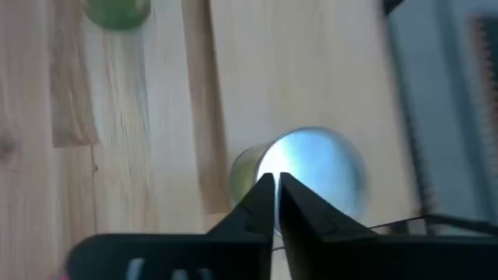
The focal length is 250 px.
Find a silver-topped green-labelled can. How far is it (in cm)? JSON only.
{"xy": [120, 15], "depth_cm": 23.3}
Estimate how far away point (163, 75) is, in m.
0.278
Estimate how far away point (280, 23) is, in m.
0.273
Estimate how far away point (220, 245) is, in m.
0.035
